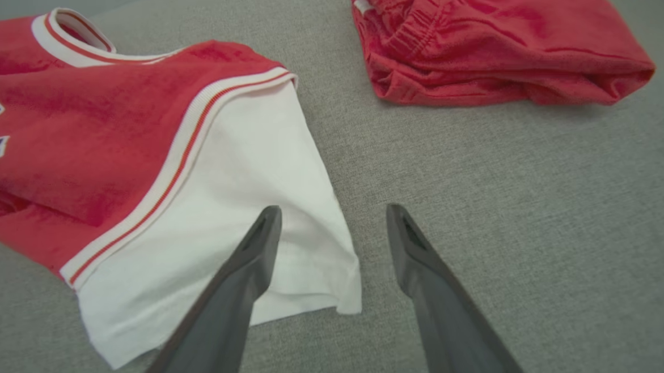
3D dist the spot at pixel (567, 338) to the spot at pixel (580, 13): 164 millimeters
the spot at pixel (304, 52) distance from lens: 210 millimeters
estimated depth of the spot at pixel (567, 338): 120 millimeters
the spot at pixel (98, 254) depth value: 133 millimeters
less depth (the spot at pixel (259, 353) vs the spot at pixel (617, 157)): The spot at pixel (259, 353)
